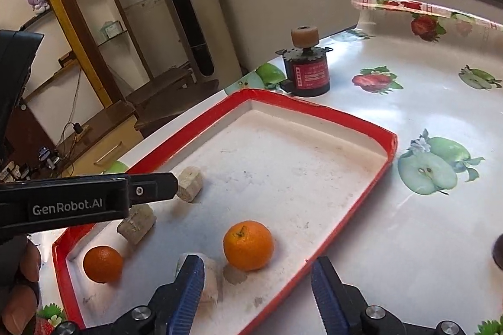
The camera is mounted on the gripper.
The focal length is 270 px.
Q1. If this photo were mirrored top-to-bottom, would the orange at pixel 247,244 appear on the right or left of the green fruit at pixel 425,173?
A. right
B. left
A1. B

Q2. Dragging a cursor across the photo from the right edge to the left edge, which would it pass first, the orange at pixel 247,244 or the green fruit at pixel 425,173?
A. the orange
B. the green fruit
A2. B

